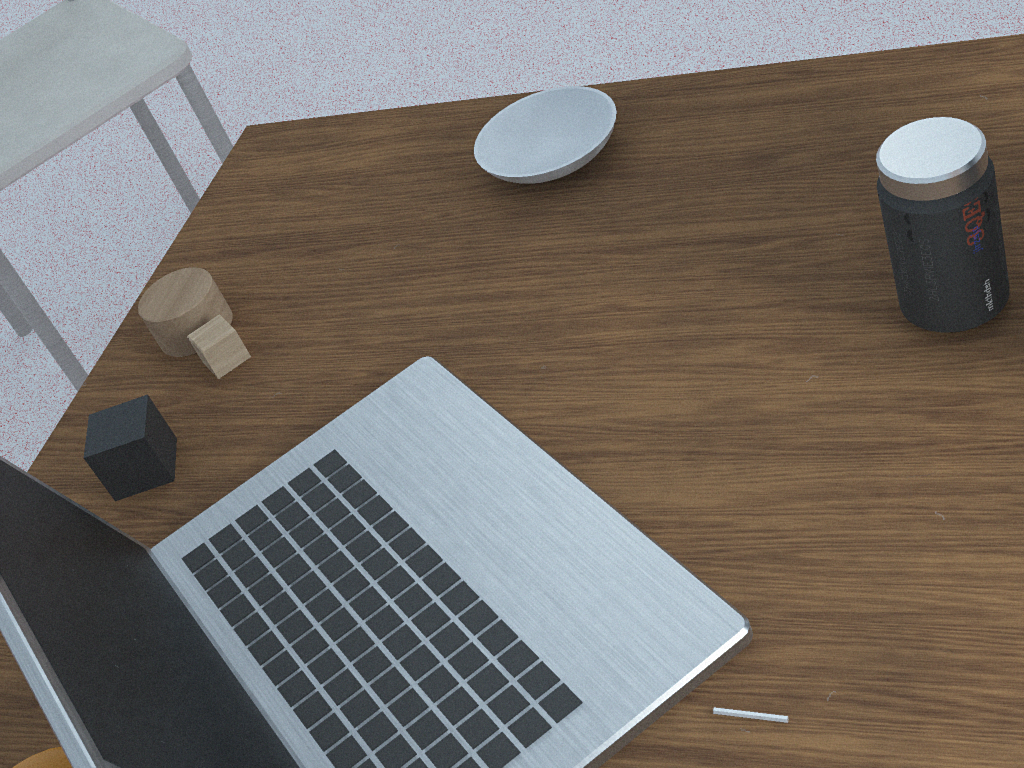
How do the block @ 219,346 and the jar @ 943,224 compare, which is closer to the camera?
jar
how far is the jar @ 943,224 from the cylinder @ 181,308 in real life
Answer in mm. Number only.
520
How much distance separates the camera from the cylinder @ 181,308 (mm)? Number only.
1033
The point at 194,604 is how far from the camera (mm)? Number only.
852
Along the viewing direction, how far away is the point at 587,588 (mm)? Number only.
769
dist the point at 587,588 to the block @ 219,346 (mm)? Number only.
360
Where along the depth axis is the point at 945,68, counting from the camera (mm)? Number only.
1014
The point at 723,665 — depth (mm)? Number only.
724
